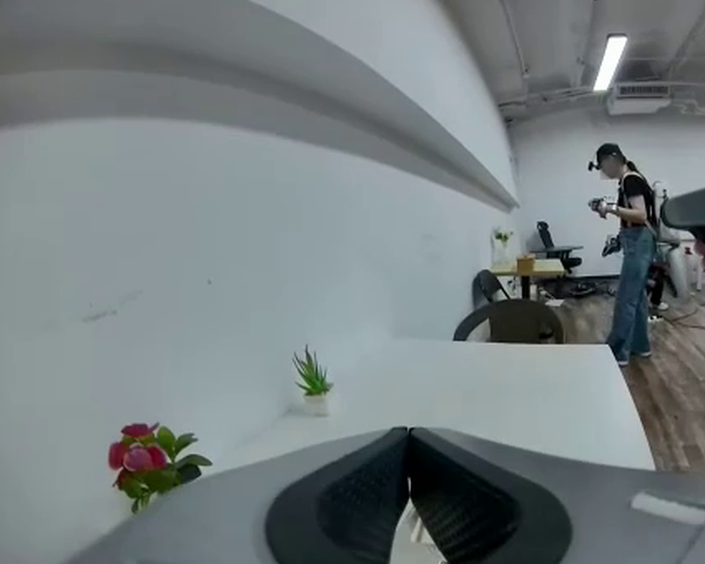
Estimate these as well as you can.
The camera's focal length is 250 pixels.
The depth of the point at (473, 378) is 44.1 cm.
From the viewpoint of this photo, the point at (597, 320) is 194.8 cm away.
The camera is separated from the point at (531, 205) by 370.5 cm.
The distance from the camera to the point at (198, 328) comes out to 39.5 cm.
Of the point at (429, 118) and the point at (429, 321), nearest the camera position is the point at (429, 118).
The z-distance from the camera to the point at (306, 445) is 37.3 cm.
